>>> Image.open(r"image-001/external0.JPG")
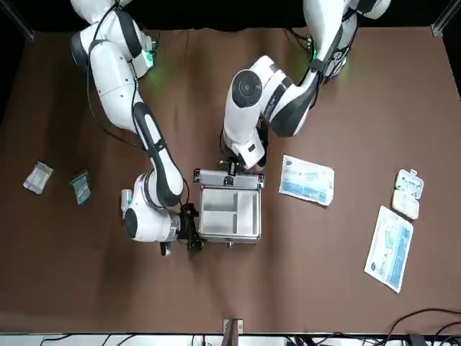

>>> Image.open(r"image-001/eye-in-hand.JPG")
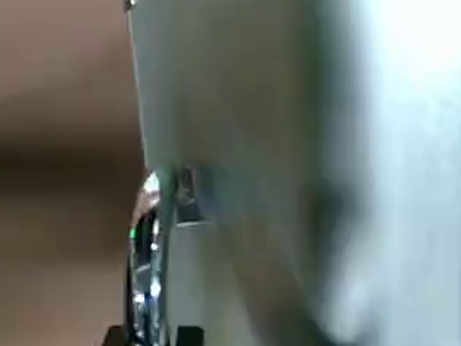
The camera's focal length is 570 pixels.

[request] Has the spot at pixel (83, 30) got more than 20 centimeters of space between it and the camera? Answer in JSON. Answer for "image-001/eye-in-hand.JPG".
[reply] {"estimate": true}
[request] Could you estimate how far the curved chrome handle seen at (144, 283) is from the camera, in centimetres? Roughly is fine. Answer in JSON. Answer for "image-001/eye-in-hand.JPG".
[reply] {"estimate_cm": 14}
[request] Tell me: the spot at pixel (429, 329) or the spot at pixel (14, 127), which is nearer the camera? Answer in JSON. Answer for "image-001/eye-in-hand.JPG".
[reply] {"estimate": "spot at pixel (429, 329)"}
